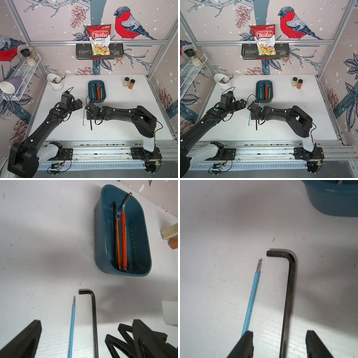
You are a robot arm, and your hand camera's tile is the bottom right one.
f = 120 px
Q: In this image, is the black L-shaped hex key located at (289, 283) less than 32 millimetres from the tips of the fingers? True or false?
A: false
